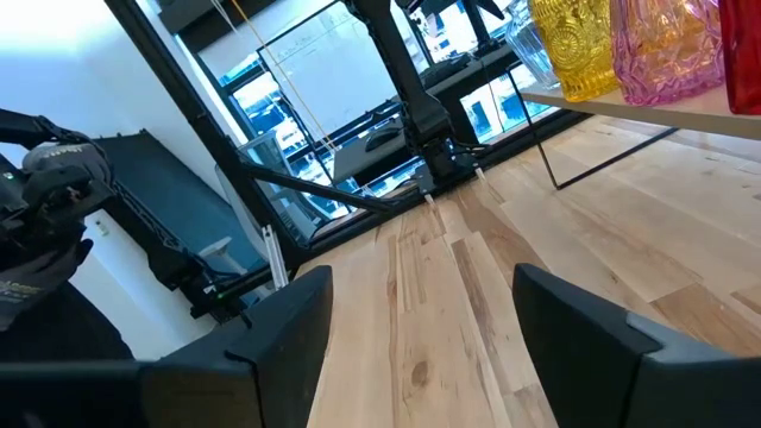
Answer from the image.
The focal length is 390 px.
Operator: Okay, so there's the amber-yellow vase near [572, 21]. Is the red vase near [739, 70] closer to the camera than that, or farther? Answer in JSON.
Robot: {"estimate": "closer"}
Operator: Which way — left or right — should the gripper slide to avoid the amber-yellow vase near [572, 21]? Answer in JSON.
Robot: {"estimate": "left"}
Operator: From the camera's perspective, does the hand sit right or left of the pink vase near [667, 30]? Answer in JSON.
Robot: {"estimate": "left"}
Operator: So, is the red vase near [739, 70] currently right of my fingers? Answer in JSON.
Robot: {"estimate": true}
